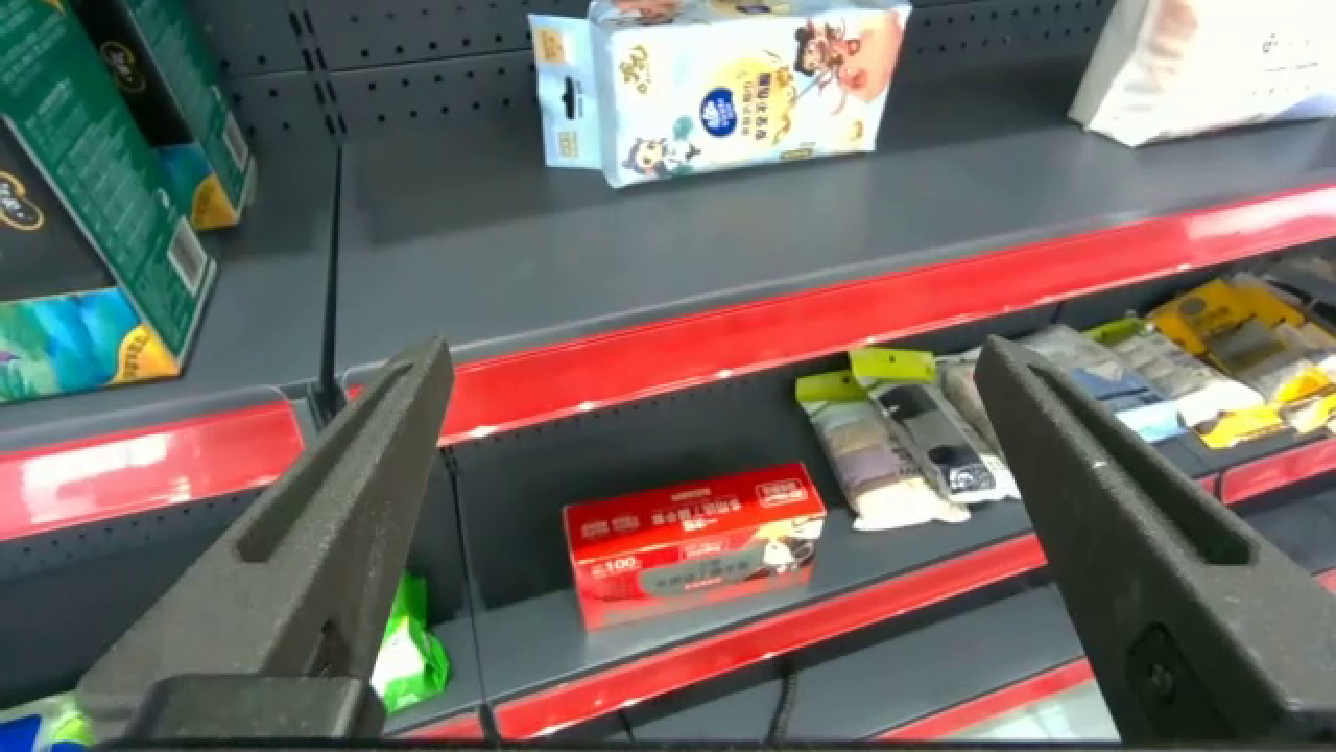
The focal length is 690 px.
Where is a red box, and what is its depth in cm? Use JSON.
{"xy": [679, 546], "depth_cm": 61.2}
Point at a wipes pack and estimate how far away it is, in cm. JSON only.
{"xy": [694, 86], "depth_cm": 43.9}
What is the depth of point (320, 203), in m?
0.48
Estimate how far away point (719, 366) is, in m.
0.39
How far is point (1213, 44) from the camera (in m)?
0.48
